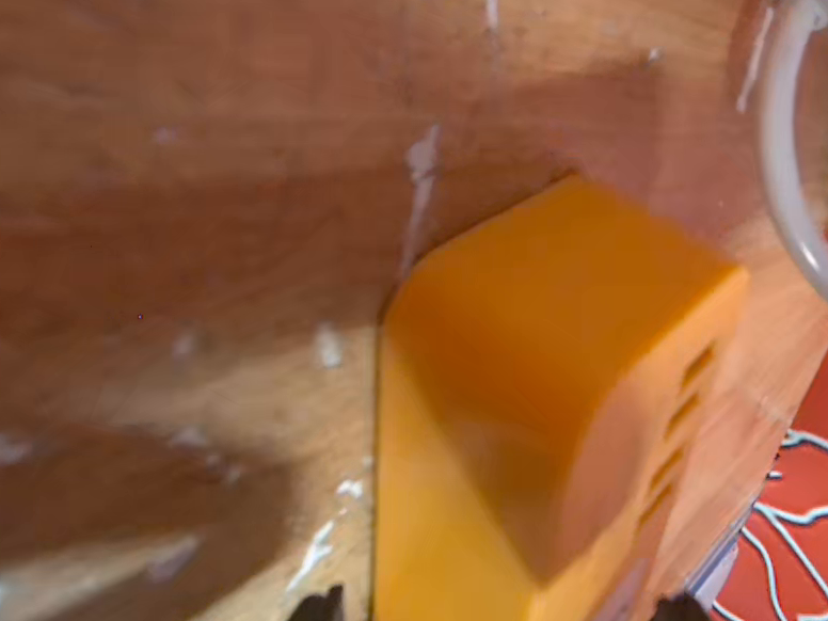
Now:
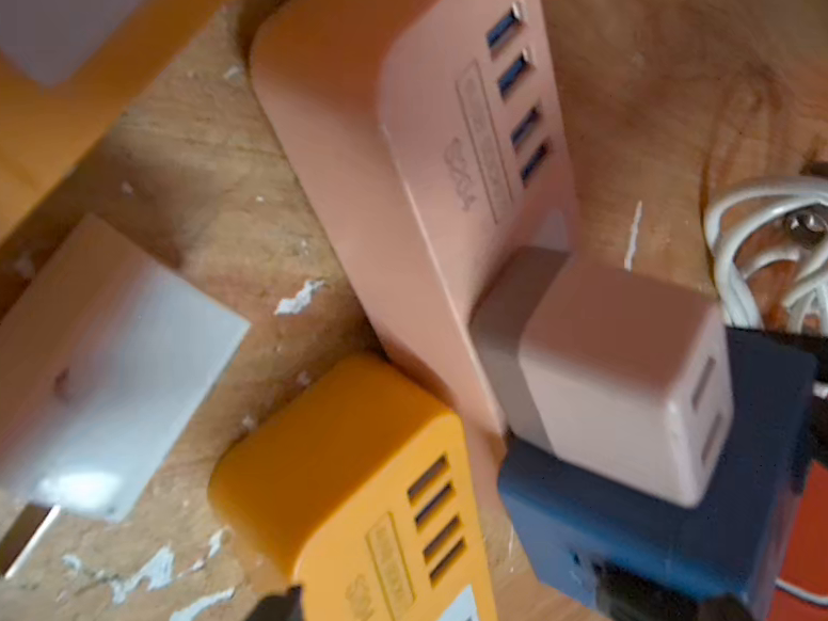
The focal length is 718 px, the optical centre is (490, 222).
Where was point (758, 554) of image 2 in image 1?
moved
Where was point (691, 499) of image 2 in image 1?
moved
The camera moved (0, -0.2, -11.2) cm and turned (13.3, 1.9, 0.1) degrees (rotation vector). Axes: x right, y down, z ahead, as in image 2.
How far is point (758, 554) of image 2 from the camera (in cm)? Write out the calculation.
Same point in image 1: it moved, so can't triangulate
Depth ≈ 14.1 cm
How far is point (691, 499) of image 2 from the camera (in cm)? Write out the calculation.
Same point in image 1: it moved, so can't triangulate
Depth ≈ 14.2 cm
